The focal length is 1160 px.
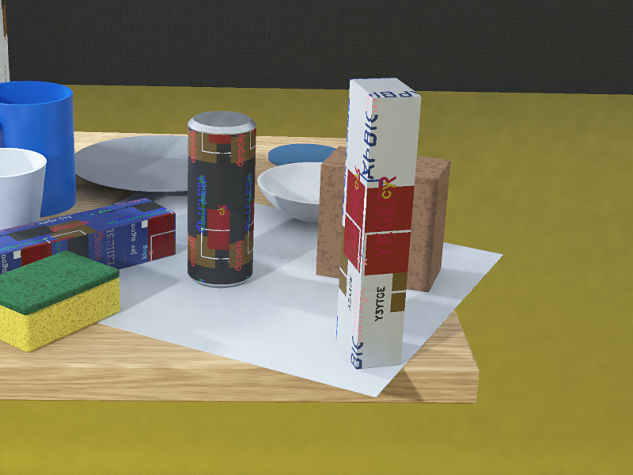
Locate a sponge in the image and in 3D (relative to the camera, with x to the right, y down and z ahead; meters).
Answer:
[55, 299], at (-0.184, 0.044, 0.820)

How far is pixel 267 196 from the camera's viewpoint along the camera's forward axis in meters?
1.066

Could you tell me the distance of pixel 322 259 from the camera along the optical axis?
95.6 centimetres

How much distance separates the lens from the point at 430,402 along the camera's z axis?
2.725 ft

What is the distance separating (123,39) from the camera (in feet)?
13.204

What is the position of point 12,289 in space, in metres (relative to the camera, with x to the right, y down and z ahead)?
(-0.217, 0.037, 0.827)

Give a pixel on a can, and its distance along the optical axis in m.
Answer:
[221, 198], 0.898 m

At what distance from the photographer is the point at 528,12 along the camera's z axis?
4.126 meters

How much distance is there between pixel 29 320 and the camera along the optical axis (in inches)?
31.69

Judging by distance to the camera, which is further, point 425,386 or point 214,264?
point 214,264

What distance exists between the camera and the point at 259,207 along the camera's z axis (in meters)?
1.110

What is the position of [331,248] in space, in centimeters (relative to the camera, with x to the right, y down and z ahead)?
(1.3, 0.9, 95.0)

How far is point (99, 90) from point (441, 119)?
118.1cm

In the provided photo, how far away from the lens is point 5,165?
991 mm

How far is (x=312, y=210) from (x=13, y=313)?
0.320m

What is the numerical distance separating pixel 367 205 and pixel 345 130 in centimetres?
293.6

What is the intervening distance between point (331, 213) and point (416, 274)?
8.4cm

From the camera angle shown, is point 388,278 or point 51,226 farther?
point 51,226

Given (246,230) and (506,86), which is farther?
(506,86)
